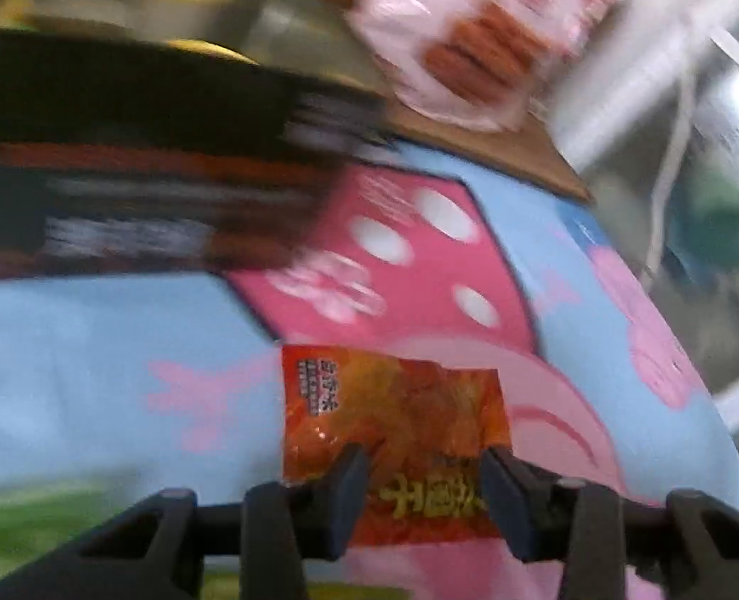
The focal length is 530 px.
In this image, the depth of the spot at pixel column 78, row 196 is roughly 13 centimetres.
Comparing how far the spot at pixel column 442, row 315 and the spot at pixel column 592, row 336 are from the camera, the nearer is the spot at pixel column 442, row 315.
The z-distance from the camera to the spot at pixel column 53, row 320 is 14 centimetres.
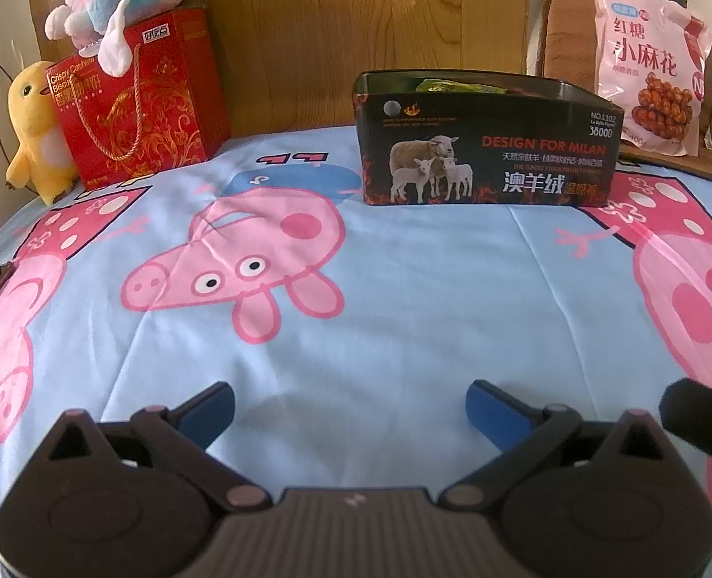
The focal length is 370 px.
In this image, the depth of the spot at pixel column 125, row 89 is roughly 32 centimetres.
Comparing how far the spot at pixel column 273, row 98 and the spot at pixel column 638, row 236 are from the camera, the nearer is the spot at pixel column 638, row 236.
The z-distance from the camera to the spot at pixel column 388, row 77 is 31 centimetres.
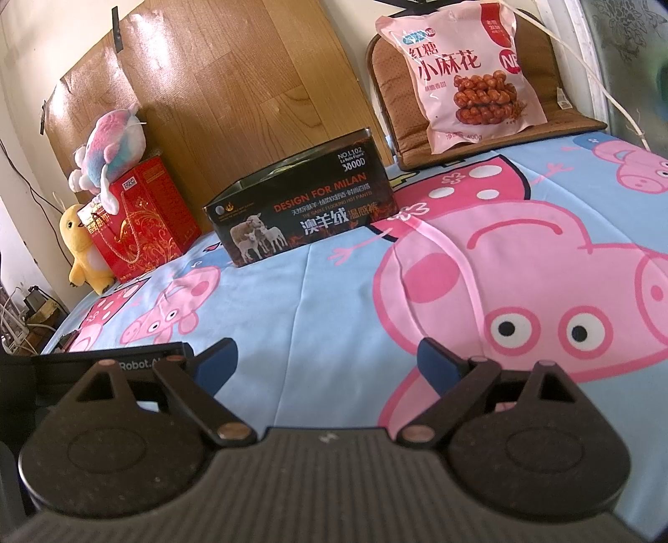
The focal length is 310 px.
In this image, the depth of the spot at pixel column 578, row 208 is roughly 19 centimetres.
Comparing how far the spot at pixel column 453, row 93 and the spot at pixel column 301, row 94 are from the camera, the nearer is the spot at pixel column 453, row 93.
The z-distance from the camera to the spot at pixel column 506, row 326 is 15 centimetres.
